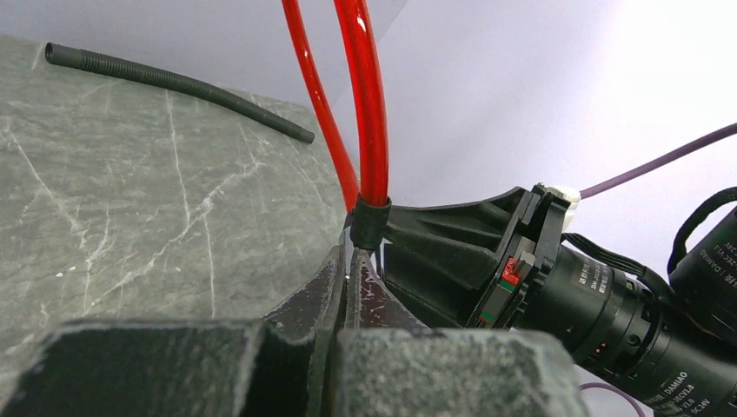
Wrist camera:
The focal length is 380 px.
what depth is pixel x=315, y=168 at Looks like 675 millimetres.
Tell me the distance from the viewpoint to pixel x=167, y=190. Maybe 430 millimetres.
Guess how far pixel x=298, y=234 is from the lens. The camera is 524 millimetres from pixel x=298, y=234.
